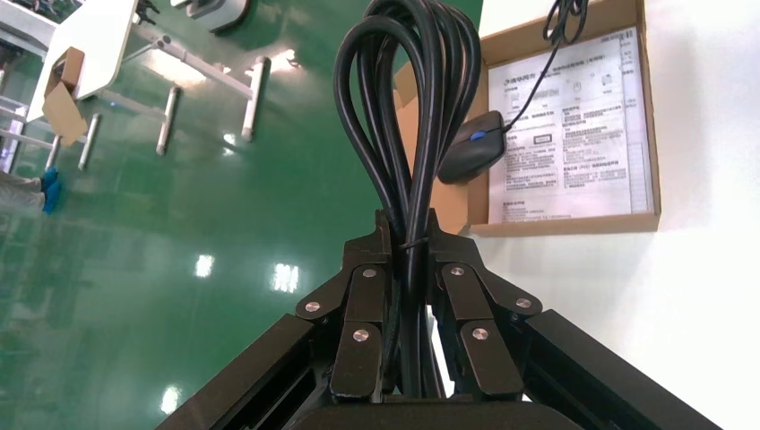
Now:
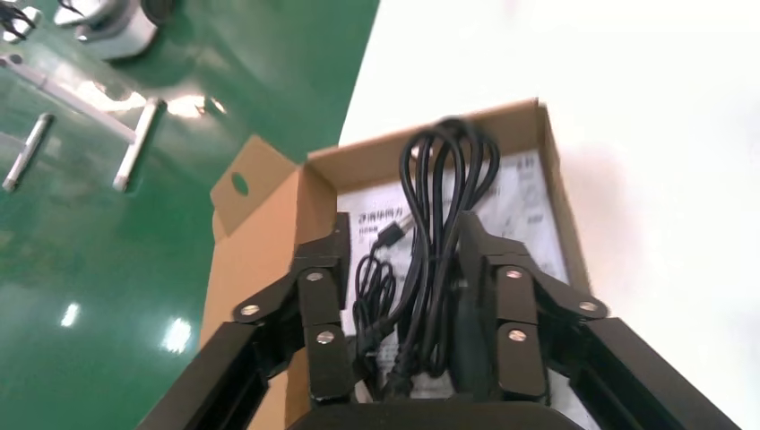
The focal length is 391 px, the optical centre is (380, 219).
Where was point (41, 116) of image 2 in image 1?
[171, 90]
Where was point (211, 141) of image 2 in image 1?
[312, 87]
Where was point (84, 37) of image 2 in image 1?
[193, 13]
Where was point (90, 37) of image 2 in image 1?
[198, 12]
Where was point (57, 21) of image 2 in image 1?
[173, 3]
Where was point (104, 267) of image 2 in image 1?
[246, 203]
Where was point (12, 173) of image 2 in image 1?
[160, 139]
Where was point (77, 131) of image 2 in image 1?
[201, 97]
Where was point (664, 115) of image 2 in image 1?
out of view
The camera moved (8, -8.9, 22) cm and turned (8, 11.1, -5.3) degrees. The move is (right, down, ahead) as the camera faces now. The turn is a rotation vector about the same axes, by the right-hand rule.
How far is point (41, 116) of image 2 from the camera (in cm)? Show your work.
Match in image 1: (171, 90)
Lens distortion: small
With the camera's turn undone = (171, 90) rotated by (-8, -11.1, 5.3) degrees = (85, 112)
Shift in x = 85 − 41 = 44 px
Pixels from centre = 85 − 380 = -295 px
Depth = (focal length × move right − pixels from centre × move ahead) ÷ shift = (391 × 8 − (-295) × 22) ÷ 44 = (3128 − (-6490)) ÷ 44 = 9618 ÷ 44 = 218.6 cm
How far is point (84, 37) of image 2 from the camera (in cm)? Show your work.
Match in image 1: (193, 13)
Lens distortion: small
With the camera's turn undone = (193, 13) rotated by (-8, -11.1, 5.3) degrees = (126, 40)
Shift in x = 126 − 84 = 42 px
Pixels from centre = 126 − 380 = -254 px
Depth = (focal length × move right − pixels from centre × move ahead) ÷ shift = (391 × 8 − (-254) × 22) ÷ 42 = (3128 − (-5588)) ÷ 42 = 8716 ÷ 42 = 207.5 cm
